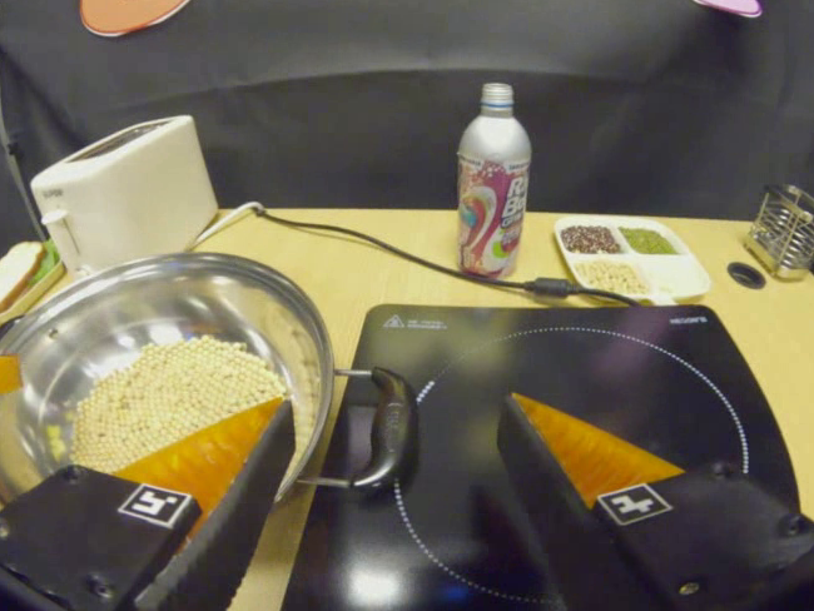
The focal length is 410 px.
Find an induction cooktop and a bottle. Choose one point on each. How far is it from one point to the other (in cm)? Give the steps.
Induction cooktop: pixel (596, 366), depth ≈ 22.7 cm
Bottle: pixel (496, 147), depth ≈ 32.7 cm
Offset in the image plane ≈ 18.9 cm
Depth offset = 32.7 − 22.7 = 10.0 cm
Distance = √(offset in the image plane² + depth offset²) = √(18.9² + 10.0²) = 21.4 cm
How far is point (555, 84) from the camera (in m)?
0.527
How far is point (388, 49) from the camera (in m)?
0.525
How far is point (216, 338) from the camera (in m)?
0.305
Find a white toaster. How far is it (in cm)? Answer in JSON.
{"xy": [123, 194], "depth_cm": 33.9}
